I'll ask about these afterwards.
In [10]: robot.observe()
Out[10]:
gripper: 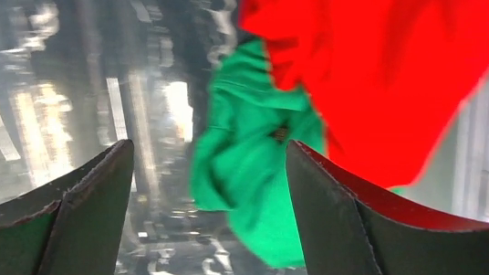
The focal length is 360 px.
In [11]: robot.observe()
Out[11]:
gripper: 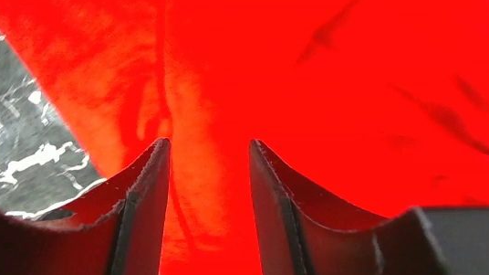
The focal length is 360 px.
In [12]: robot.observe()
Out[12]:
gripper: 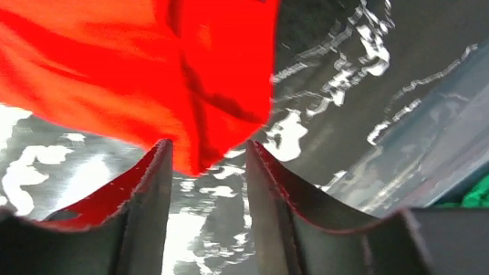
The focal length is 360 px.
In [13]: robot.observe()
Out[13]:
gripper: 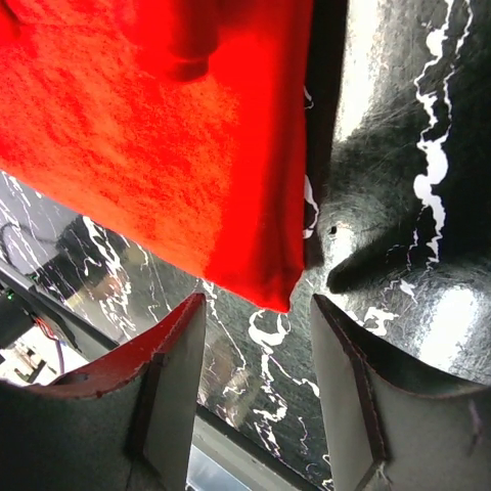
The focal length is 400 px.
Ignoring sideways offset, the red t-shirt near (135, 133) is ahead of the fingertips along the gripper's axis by 3.5 cm.
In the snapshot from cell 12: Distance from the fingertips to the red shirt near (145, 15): 9.6 cm.
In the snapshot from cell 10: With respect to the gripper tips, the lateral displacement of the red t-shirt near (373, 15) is 10.9 cm right.
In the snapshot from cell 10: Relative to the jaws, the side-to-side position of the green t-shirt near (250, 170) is 3.3 cm right.
